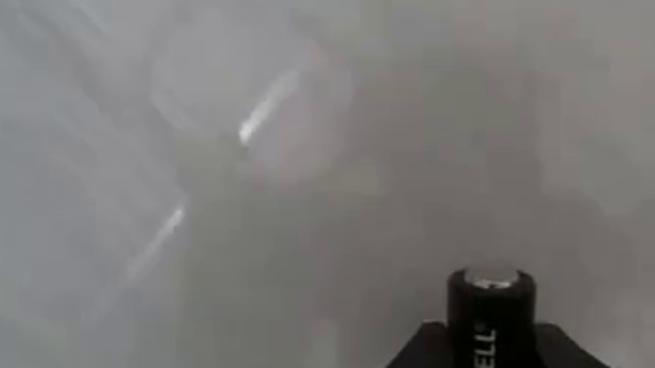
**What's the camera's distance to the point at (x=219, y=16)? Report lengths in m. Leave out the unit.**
0.12

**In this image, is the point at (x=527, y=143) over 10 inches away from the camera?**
no

